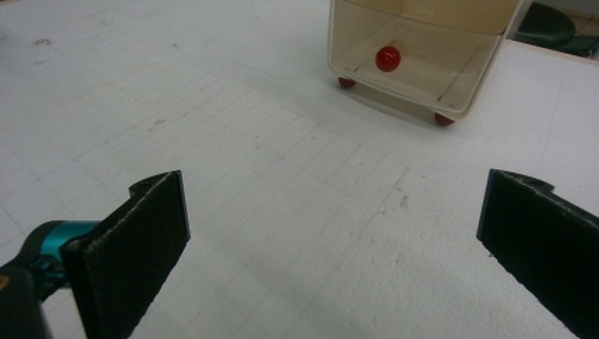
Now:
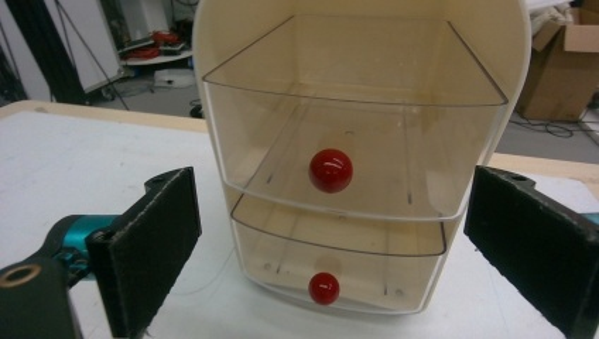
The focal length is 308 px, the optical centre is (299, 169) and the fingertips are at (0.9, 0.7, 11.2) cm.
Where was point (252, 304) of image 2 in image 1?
[328, 94]
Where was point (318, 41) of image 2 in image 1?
out of view
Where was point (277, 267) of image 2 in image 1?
[355, 69]
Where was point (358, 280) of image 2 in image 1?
[417, 90]
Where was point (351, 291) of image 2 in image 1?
[409, 93]
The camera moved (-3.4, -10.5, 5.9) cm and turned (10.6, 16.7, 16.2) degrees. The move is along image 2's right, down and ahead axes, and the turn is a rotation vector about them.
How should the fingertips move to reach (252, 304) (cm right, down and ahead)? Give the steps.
In image 1: (328, 94)
Lens distortion: small
Without the rotation = (328, 94) rotated by (-10.6, -16.7, -16.2) degrees = (225, 159)
Parallax in y = 159 - 304 = -145 px
Pixels from centre = 159 - 169 = -10 px
Depth = (focal length * move down - pixels from centre * move ahead) / parallax = (308 * (-10.5) - (-10) * 5.9) / (-145) = (-3234 - (-59)) / (-145) = -3175 / (-145) = 21.9 cm
Right of the camera = (x - centre x) * depth / focal length = (252 - 299) * 21.9 / 308 = -3.3 cm
Down from the camera = (y - centre y) * depth / focal length = (304 - 169) * 21.9 / 308 = 9.6 cm
Offset = (right, down, depth) - fingertips = (-3.3, 9.6, 21.9) - (0.9, 0.7, 11.2) = (-4.2, 8.9, 10.7) cm
Would the fingertips close on that exact spot? no
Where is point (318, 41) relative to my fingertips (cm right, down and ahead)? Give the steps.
In image 1: out of view, so can't triangulate
Estimated depth: about 26.8 cm
Right of the camera = (x - centre x) * depth / focal length = (318 - 299) * 26.8 / 308 = 1.7 cm
Down from the camera = (y - centre y) * depth / focal length = (41 - 169) * 26.8 / 308 = -11.1 cm
Offset = (right, down, depth) - fingertips = (1.7, -11.1, 26.8) - (0.9, 0.7, 11.2) = (0.8, -11.8, 15.6) cm
Would the fingertips close on that exact spot? no
